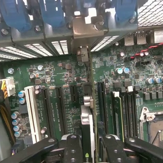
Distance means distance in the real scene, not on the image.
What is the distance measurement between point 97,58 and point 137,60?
0.060m

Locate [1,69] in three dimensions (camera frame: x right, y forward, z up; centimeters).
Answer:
(-11.7, 19.5, 1.8)

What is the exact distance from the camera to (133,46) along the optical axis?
0.656ft

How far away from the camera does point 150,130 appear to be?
211 millimetres

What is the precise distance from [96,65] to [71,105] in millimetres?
71

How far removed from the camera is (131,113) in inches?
8.12

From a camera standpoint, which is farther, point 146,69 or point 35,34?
point 146,69

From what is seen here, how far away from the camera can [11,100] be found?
0.634 ft

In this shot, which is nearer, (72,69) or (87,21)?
(87,21)

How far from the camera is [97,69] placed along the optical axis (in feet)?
0.653

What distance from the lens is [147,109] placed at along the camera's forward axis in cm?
21.0

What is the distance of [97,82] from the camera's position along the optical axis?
0.195 metres

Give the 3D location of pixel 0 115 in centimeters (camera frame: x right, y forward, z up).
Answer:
(-11.0, 18.0, -4.7)

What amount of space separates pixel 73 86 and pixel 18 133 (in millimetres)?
106

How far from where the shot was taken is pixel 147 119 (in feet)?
0.677

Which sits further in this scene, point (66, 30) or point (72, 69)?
point (72, 69)

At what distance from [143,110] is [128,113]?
26mm
